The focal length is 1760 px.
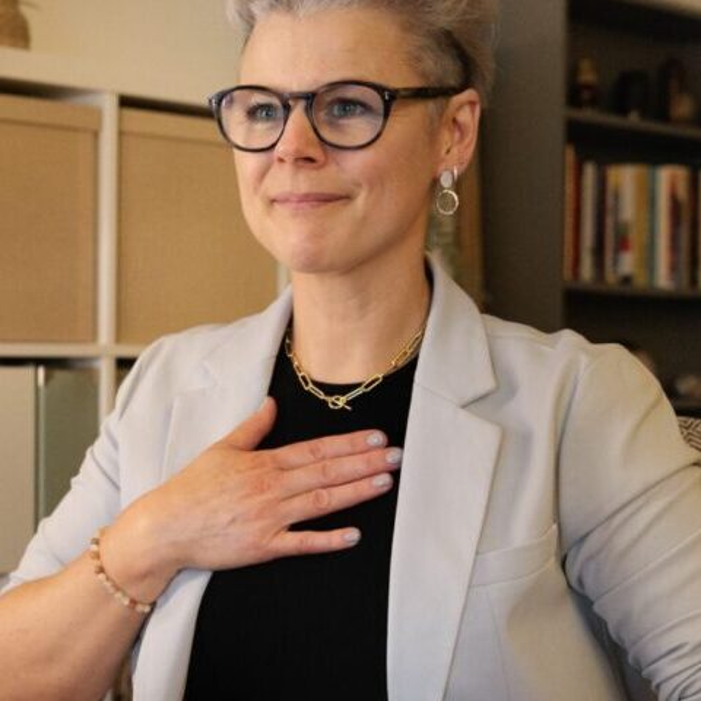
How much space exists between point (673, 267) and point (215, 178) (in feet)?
5.29

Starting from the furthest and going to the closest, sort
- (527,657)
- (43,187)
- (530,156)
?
(530,156) > (43,187) > (527,657)

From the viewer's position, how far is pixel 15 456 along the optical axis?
2.99 m

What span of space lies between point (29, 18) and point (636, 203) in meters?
1.62

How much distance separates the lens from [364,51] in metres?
1.62

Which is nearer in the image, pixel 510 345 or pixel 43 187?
pixel 510 345

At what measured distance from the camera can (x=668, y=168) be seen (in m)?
4.50

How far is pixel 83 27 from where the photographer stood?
3639 mm

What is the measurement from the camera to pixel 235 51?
3.91 m

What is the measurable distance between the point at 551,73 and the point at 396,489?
279cm

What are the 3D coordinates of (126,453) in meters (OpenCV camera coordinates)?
(-0.22, 0.10, 1.70)

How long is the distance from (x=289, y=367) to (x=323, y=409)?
7 cm

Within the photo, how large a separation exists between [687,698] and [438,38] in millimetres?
645

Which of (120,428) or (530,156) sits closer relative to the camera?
(120,428)

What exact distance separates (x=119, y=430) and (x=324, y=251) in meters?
0.29

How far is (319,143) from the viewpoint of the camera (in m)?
1.60

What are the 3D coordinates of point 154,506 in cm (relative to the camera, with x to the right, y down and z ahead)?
(-17, 13, 152)

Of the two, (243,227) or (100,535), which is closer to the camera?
(100,535)

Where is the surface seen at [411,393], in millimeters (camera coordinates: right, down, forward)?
(56, 40, 1633)

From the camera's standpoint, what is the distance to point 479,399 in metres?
1.57

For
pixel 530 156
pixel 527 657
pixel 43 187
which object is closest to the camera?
pixel 527 657

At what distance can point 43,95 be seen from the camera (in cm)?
318

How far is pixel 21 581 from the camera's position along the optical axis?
1669mm
